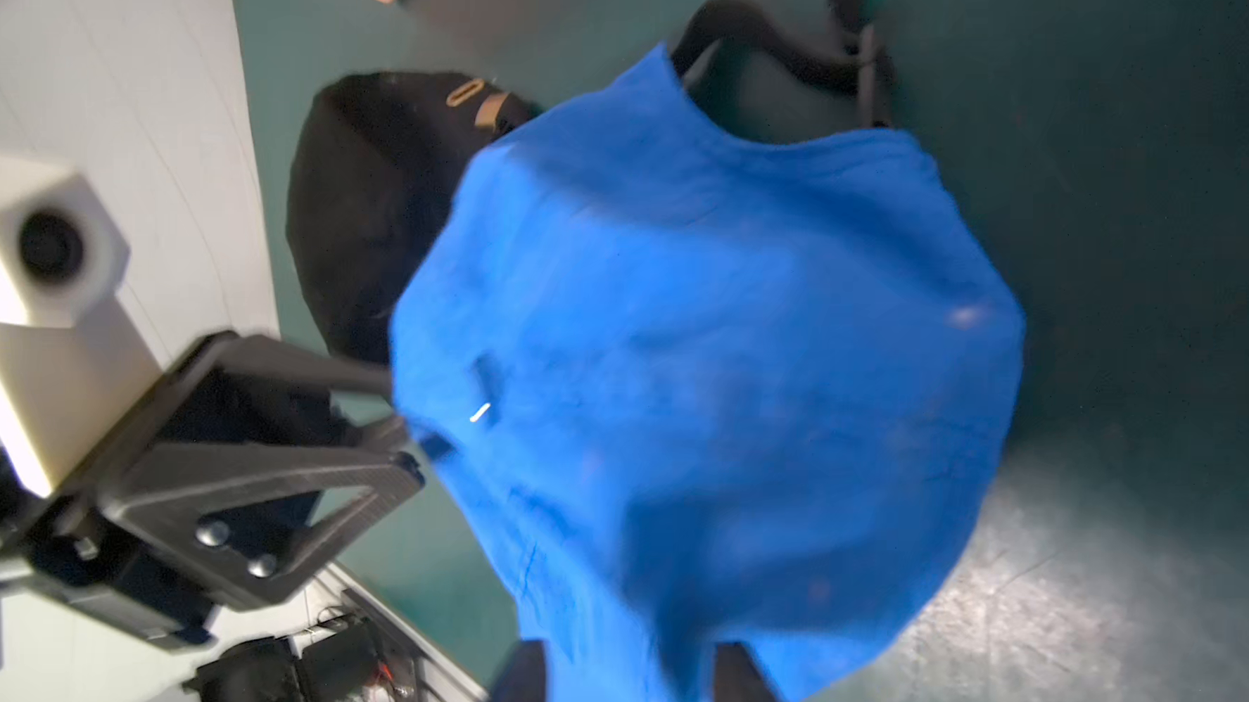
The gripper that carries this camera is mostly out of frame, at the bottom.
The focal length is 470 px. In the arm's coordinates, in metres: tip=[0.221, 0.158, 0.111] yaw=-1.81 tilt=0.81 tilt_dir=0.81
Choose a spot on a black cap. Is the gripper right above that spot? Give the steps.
Black cap: pixel (369, 207)
Where the gripper would land: (653, 649)
Offset right in the image ≈ -0.223 m
Offset up in the image ≈ 0.132 m
Image right, in the arm's axes = (cos(yaw), sin(yaw)) = (cos(-1.81), sin(-1.81)) = (-0.237, -0.972)
Image up, in the arm's axes = (-sin(yaw), cos(yaw)) = (0.972, -0.237)
Move = offset right × image right + offset up × image up = -0.223 × (-0.237, -0.972) + 0.132 × (0.972, -0.237) = (0.181, 0.185) m
New position = tip + move = (0.221, 0.158) + (0.181, 0.185) = (0.402, 0.343) m
Length of the move = √(0.181² + 0.185²) = 0.259 m
Lined up (within 0.02 m)? 0.259 ≥ 0.02, so no
